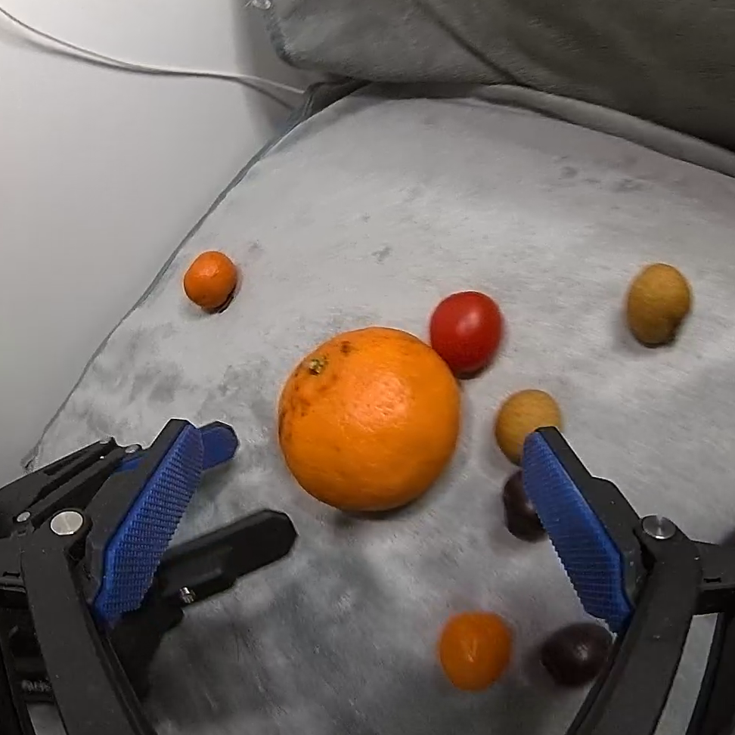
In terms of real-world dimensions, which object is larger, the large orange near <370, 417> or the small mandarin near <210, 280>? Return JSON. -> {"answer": "large orange"}
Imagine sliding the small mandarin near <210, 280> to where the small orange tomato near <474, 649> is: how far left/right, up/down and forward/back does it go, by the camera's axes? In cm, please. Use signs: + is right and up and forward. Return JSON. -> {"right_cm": 13.0, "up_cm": -12.5, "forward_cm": -16.9}
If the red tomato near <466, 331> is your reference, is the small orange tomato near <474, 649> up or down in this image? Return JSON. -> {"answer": "down"}
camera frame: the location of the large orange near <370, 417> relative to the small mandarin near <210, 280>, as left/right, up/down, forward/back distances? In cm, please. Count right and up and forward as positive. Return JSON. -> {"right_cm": 9.6, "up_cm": -5.2, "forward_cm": -13.5}
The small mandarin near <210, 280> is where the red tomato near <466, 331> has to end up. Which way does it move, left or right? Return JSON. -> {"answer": "left"}
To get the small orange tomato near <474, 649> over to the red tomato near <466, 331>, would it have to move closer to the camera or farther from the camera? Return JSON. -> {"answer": "farther"}
